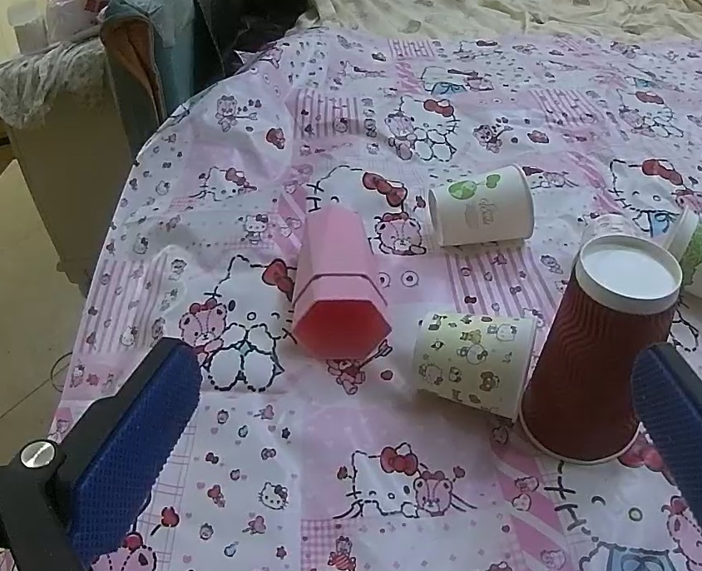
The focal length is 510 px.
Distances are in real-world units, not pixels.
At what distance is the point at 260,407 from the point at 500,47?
789mm

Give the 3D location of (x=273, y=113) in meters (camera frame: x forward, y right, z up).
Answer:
(0.589, -0.097, 0.203)

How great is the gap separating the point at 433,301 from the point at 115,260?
0.963 feet

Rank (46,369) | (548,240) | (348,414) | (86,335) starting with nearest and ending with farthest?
(348,414)
(86,335)
(548,240)
(46,369)

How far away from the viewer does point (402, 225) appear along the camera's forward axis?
47.5 centimetres

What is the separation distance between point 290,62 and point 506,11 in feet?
2.125

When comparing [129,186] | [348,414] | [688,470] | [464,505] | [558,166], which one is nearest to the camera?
[688,470]

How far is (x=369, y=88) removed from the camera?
0.692 m

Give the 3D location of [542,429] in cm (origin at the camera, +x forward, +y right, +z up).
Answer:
(29.6, 11.5, -9.3)

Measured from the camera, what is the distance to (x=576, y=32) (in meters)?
0.903

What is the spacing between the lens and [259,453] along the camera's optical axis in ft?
0.996

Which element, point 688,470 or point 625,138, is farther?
point 625,138

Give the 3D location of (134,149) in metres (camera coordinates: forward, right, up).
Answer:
(0.602, -0.283, 0.163)

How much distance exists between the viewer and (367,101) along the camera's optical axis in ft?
2.128

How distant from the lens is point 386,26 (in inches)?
37.66

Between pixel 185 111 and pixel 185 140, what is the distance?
0.041m

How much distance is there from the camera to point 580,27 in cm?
93.8

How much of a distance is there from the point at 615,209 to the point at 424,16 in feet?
2.475

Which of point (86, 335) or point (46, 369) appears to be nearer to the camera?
point (86, 335)

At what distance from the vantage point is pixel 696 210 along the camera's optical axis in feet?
1.483

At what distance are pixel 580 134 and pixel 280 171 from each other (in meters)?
0.374

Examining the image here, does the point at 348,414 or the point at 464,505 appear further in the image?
the point at 348,414

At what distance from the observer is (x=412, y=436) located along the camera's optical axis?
12.48 inches
